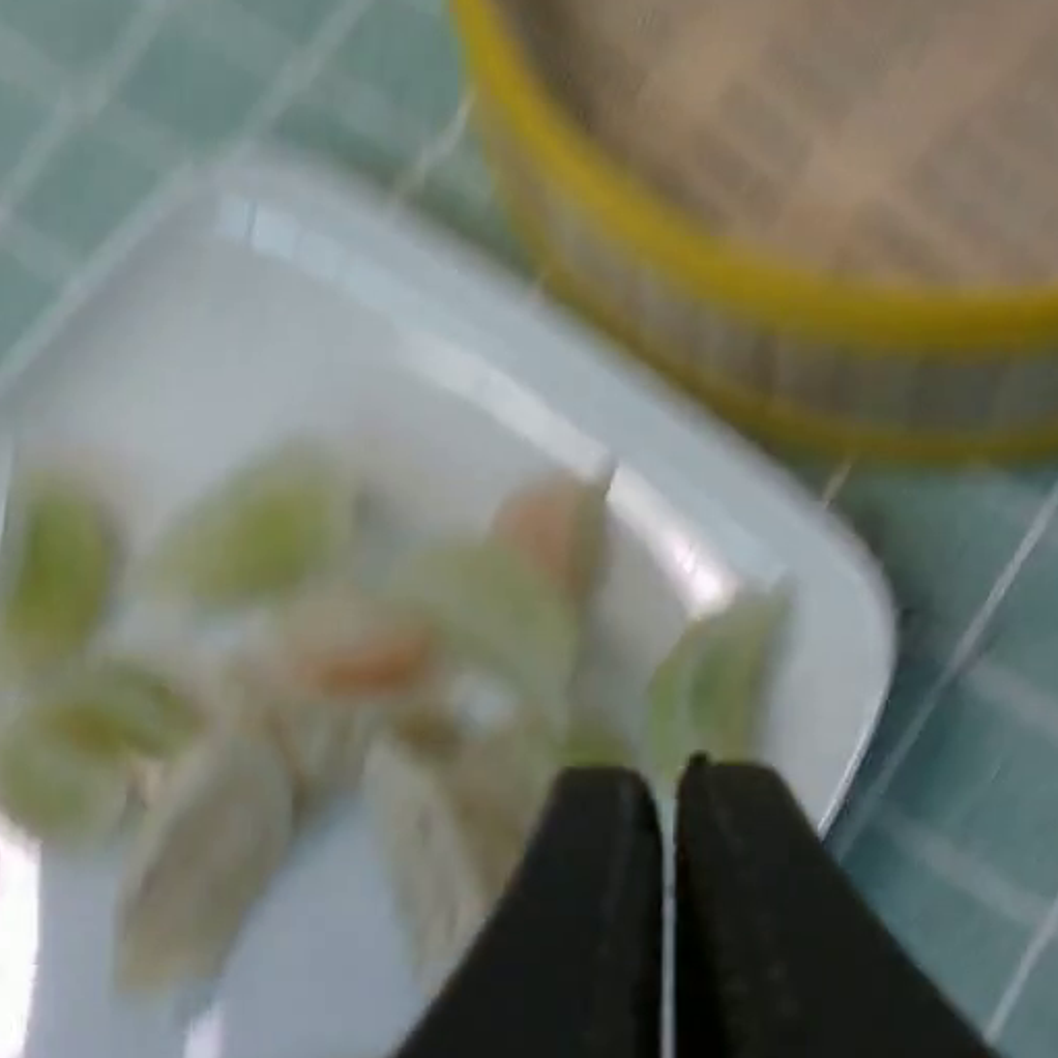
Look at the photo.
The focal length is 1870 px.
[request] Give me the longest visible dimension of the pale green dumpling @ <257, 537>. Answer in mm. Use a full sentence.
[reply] The length of the pale green dumpling @ <257, 537> is about 53mm.
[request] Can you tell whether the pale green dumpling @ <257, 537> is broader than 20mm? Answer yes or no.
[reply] yes
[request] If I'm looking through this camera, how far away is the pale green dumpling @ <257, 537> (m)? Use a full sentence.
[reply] The estimated depth of the pale green dumpling @ <257, 537> from the camera is 0.465m.
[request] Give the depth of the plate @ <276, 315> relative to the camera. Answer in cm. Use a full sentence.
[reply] From where the picture was taken, the plate @ <276, 315> is about 50.1cm away.
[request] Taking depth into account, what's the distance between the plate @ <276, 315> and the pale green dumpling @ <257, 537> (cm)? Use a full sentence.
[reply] The segment joining the plate @ <276, 315> and the pale green dumpling @ <257, 537> has a length of 6.8cm.
